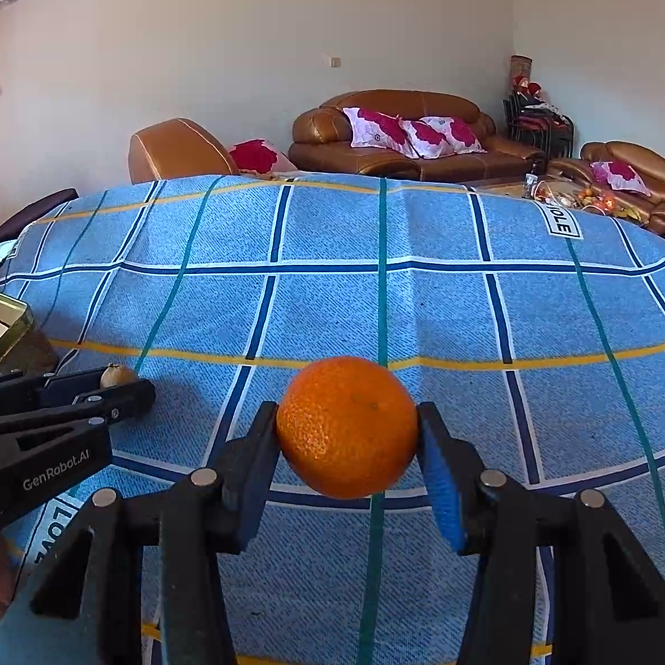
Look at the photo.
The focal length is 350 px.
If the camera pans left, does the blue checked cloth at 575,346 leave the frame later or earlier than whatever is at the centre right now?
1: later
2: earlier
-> 2
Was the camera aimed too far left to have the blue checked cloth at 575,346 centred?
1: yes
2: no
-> 1
